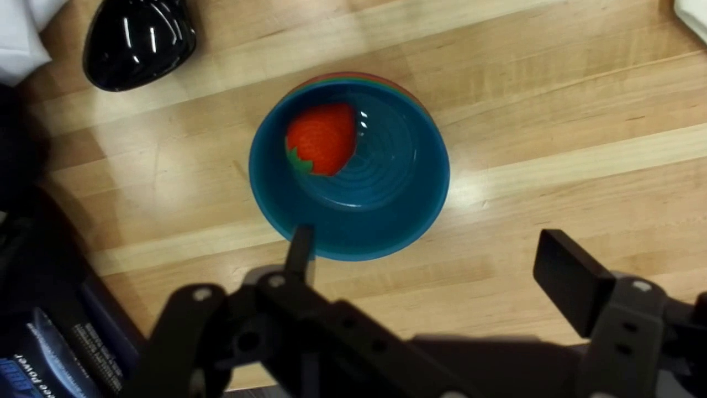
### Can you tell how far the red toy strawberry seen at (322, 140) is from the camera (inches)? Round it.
10

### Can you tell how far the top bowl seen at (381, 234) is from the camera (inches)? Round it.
11

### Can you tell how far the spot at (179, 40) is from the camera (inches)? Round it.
10

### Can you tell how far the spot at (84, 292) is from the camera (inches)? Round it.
14

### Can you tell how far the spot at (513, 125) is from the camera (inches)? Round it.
12

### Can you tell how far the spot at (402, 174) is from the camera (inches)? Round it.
12

